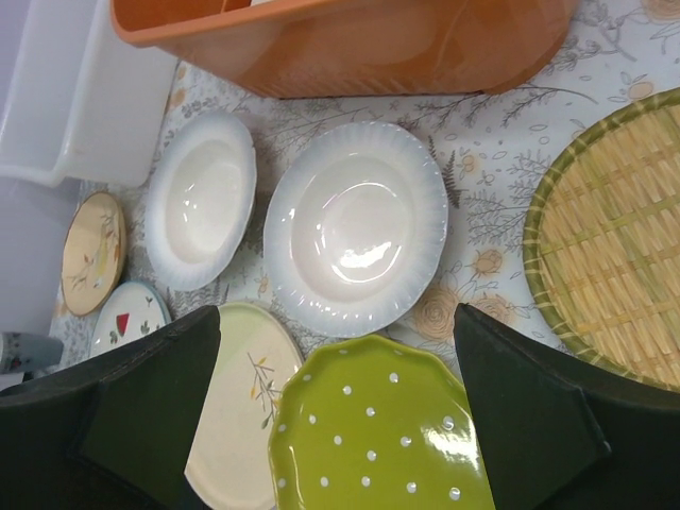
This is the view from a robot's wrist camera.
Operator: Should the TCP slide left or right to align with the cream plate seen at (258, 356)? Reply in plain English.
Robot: Measured against the claw, the cream plate seen at (258, 356) lies left.
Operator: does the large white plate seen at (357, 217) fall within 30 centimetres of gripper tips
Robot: yes
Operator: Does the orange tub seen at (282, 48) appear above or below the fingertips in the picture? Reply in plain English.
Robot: In the picture, the orange tub seen at (282, 48) is above the fingertips.
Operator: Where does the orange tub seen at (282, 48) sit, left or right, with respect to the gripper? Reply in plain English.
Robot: Relative to the end effector, the orange tub seen at (282, 48) falls on the left.
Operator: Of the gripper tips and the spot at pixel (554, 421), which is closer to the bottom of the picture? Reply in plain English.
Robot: The spot at pixel (554, 421) is nearer the bottom of the picture than the gripper tips.
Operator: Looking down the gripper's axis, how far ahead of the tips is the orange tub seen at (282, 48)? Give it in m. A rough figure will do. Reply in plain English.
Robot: Moving straight along its axis, the tool tip reaches the level of the orange tub seen at (282, 48) after 0.22 metres.
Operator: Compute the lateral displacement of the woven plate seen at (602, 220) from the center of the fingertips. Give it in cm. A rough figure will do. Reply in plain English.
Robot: The left/right gap between the gripper fingers and the woven plate seen at (602, 220) measures 17 centimetres to the right.
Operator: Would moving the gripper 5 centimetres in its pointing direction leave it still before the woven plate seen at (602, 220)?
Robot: yes
